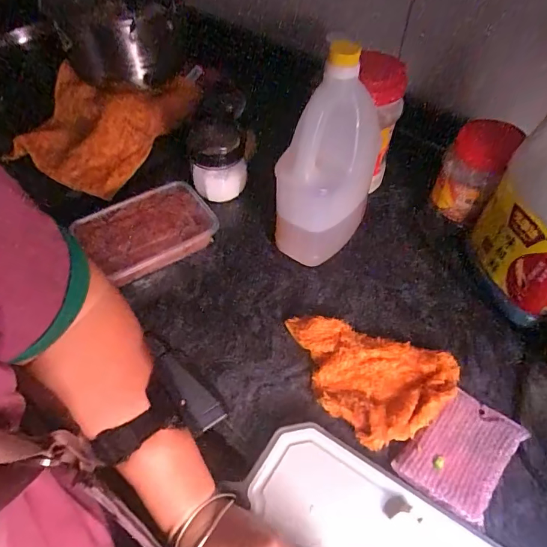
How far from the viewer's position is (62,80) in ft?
2.11

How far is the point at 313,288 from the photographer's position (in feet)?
1.70

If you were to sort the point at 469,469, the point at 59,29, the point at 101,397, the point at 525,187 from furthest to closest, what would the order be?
the point at 59,29, the point at 525,187, the point at 469,469, the point at 101,397

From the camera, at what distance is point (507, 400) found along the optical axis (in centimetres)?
43.6

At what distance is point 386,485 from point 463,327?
20.3 cm

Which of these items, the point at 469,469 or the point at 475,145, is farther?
the point at 475,145

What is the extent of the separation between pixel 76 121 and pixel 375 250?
515mm

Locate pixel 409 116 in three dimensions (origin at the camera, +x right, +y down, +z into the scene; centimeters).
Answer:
(18.3, -21.1, 55.9)

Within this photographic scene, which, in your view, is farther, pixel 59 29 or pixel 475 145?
pixel 59 29

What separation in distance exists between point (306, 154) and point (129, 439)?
11.95 inches

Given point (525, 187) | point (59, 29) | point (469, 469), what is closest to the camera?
point (469, 469)

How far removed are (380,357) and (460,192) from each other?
237 millimetres

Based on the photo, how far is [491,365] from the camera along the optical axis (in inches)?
17.98

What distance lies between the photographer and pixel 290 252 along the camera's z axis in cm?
53.9

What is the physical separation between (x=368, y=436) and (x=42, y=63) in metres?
0.70

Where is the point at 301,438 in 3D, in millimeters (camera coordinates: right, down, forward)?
(27, 158, 399)

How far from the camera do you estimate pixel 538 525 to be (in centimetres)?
36.5

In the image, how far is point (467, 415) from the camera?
41.0 centimetres

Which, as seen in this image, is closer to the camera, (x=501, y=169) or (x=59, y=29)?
(x=501, y=169)

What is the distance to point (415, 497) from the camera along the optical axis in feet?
1.20

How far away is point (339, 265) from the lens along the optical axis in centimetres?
54.4

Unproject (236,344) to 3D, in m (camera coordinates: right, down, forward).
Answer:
(-0.043, 0.081, 0.480)

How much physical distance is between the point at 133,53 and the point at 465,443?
2.076ft
